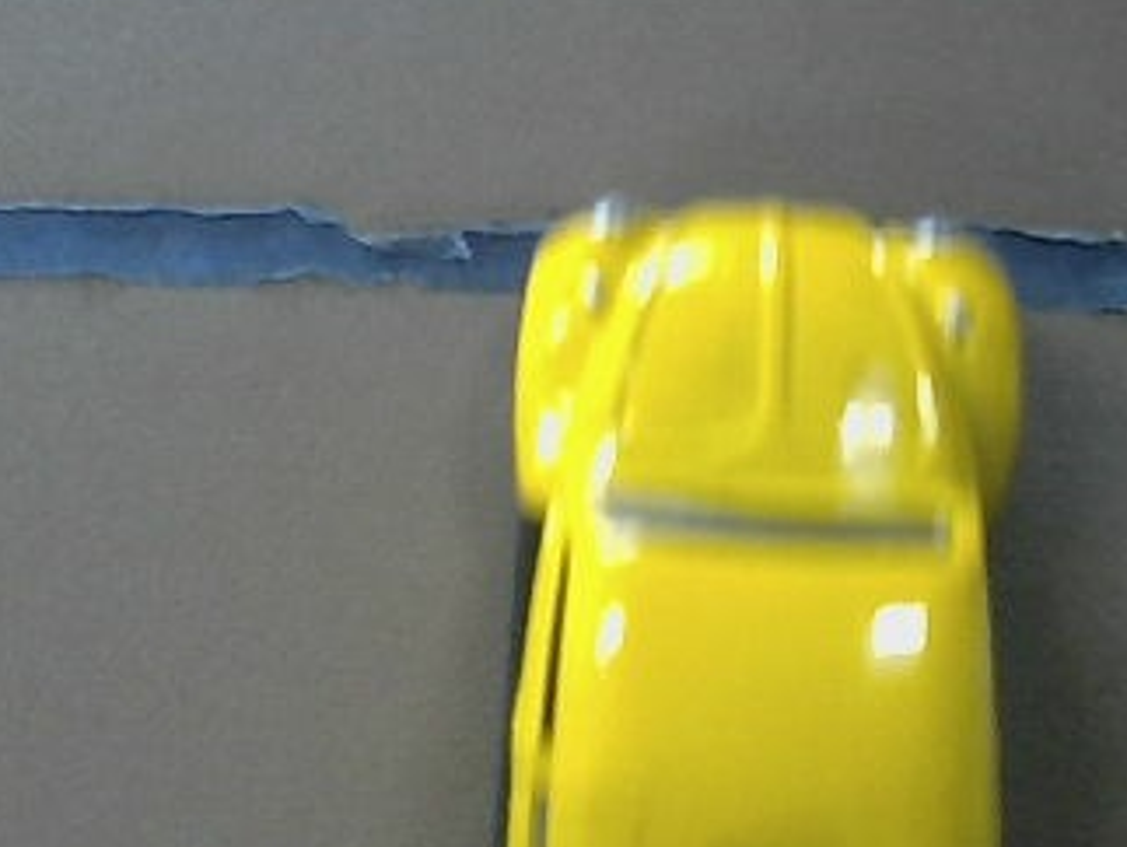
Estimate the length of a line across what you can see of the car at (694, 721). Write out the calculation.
Real span ≈ 4.0 cm
Edges: (511, 718), (997, 726)
Span in the image = √((997 - 511)² + (726 - 718)²) = 486 px
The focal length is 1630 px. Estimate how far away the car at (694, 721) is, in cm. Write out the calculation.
Distance from the camera = focal length × real span / span in the image = 1630 × 4.0 / 486 = 13.4 cm
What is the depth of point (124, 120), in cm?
18.2
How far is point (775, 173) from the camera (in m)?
0.178
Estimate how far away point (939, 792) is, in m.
0.127
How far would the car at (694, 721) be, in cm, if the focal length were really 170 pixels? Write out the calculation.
Distance from the camera = focal length × real span / span in the image = 170 × 4.0 / 486 = 1.4 cm
